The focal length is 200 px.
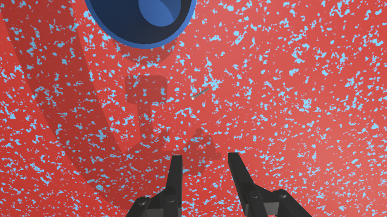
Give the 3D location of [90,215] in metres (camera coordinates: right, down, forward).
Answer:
(-0.163, 0.170, 0.314)

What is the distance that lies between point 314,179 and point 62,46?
0.373 metres

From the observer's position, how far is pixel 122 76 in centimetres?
22.9

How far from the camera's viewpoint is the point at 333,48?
222 millimetres

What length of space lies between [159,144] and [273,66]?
172 millimetres

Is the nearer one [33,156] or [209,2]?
[209,2]

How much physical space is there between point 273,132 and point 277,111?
30mm

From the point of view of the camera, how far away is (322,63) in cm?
22.8

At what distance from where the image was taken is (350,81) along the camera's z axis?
0.237 meters

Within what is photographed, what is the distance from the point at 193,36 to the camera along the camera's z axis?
214mm

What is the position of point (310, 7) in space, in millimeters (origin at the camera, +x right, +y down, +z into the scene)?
(121, -105, 205)

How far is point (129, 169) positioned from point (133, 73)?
13.9 cm

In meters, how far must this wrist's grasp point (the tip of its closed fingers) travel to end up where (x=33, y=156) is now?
0.260

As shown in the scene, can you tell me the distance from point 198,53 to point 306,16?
119mm

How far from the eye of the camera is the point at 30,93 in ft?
0.771

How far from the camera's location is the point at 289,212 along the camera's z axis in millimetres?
96

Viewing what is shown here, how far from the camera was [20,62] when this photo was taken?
22.1cm

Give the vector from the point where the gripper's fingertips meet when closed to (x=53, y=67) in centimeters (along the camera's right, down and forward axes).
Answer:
(-16.6, -8.3, 7.7)

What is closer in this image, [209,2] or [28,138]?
[209,2]

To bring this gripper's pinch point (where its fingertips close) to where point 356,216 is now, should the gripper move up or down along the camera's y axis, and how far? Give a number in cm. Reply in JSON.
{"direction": "down", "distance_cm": 14.2}

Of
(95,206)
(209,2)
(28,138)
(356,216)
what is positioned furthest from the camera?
(356,216)

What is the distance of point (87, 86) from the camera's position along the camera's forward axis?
23.3 cm

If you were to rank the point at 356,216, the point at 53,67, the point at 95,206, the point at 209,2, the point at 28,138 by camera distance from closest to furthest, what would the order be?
the point at 209,2, the point at 53,67, the point at 28,138, the point at 95,206, the point at 356,216

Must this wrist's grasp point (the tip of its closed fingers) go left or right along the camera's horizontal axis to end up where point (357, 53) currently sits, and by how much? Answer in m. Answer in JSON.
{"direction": "right", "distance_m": 0.177}

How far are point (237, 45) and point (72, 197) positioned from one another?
31.8 centimetres

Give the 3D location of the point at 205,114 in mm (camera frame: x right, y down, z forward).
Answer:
(16, 8, 250)
